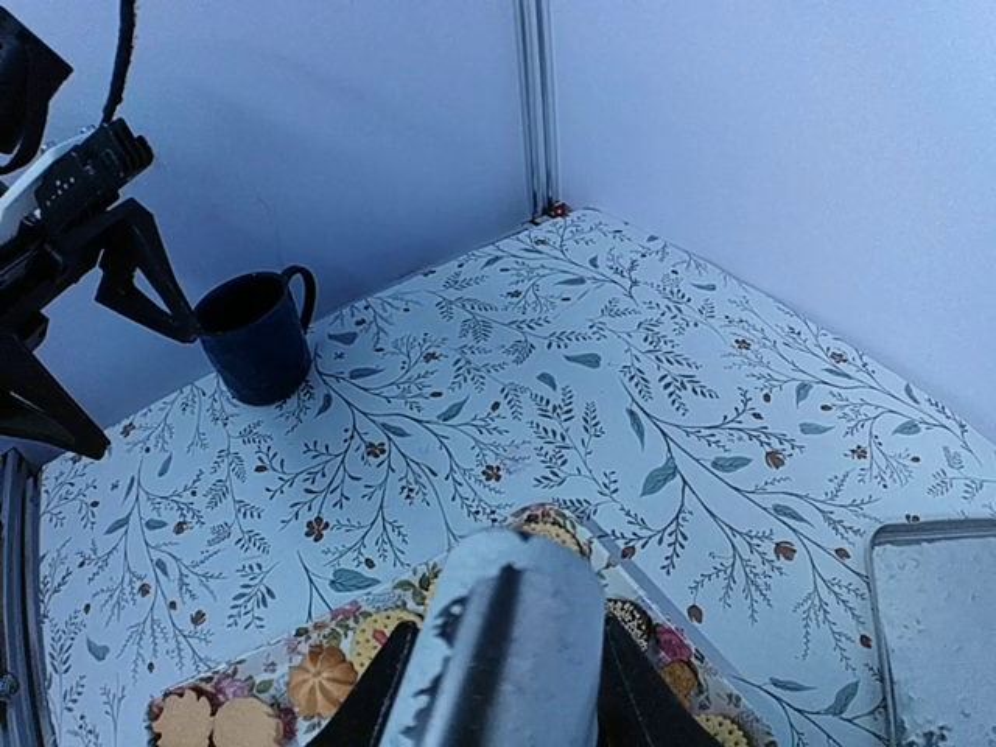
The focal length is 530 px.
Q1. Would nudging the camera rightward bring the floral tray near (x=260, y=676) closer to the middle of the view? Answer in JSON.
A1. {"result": "no"}

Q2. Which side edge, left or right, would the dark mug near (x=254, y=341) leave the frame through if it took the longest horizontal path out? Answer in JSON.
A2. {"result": "right"}

